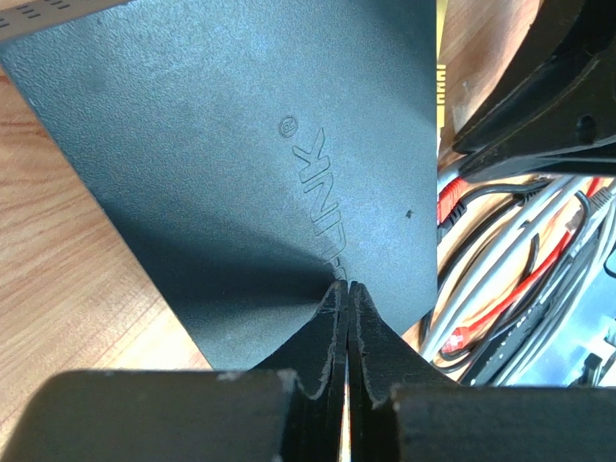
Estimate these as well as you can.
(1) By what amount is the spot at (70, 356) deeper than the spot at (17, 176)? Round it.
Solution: It's 0.03m deeper.
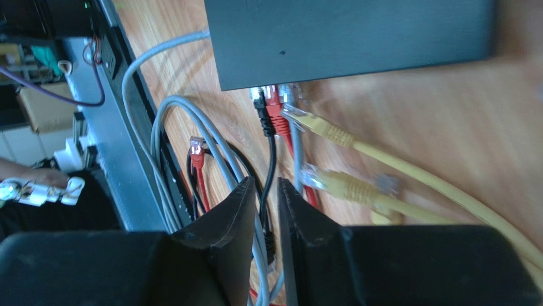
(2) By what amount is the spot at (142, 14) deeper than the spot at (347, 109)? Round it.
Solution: It's 0.17m deeper.
